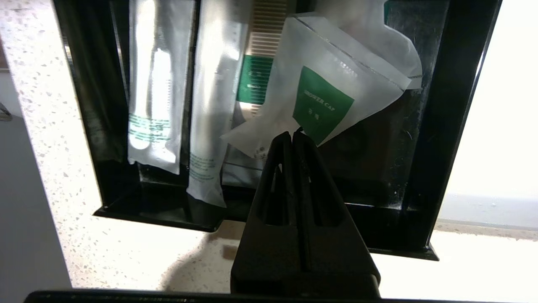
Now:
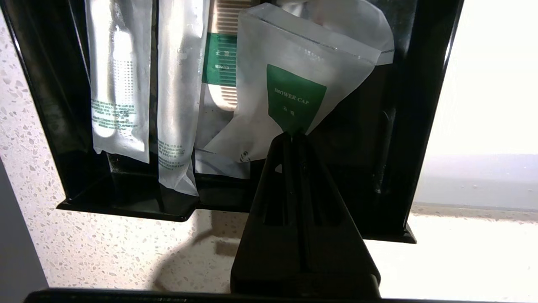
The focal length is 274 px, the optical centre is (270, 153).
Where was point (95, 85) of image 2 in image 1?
[134, 101]
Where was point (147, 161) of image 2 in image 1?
[177, 173]
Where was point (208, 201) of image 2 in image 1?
[234, 213]
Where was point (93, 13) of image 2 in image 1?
[138, 36]
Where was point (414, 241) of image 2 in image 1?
[437, 259]
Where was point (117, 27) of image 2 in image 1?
[158, 49]
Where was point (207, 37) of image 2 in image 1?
[242, 59]
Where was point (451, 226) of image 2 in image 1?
[470, 243]
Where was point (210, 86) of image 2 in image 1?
[241, 104]
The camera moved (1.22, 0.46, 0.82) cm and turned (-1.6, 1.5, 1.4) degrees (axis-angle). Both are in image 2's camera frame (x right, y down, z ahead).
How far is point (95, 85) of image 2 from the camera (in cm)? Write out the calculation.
Match in image 1: (134, 101)
Lens distortion: small
Without the rotation = (134, 101) rotated by (1.6, -1.5, -1.4) degrees = (123, 96)
Parallax in x = 123 - 95 = 28 px
Pixels from centre = 123 - 270 = -147 px
Depth = (focal length * move right - pixels from centre * move ahead) / parallax = (274 * 1.22 - (-147) * 0.82) / 28 = (334.28 - (-120.54)) / 28 = 454.82 / 28 = 16.2 cm
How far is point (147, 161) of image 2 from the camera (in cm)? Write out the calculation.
Match in image 1: (177, 173)
Lens distortion: small
Without the rotation = (177, 173) rotated by (1.6, -1.5, -1.4) degrees = (170, 168)
Parallax in x = 170 - 147 = 23 px
Pixels from centre = 170 - 270 = -100 px
Depth = (focal length * move right - pixels from centre * move ahead) / parallax = (274 * 1.22 - (-100) * 0.82) / 23 = (334.28 - (-82)) / 23 = 416.28 / 23 = 18.1 cm
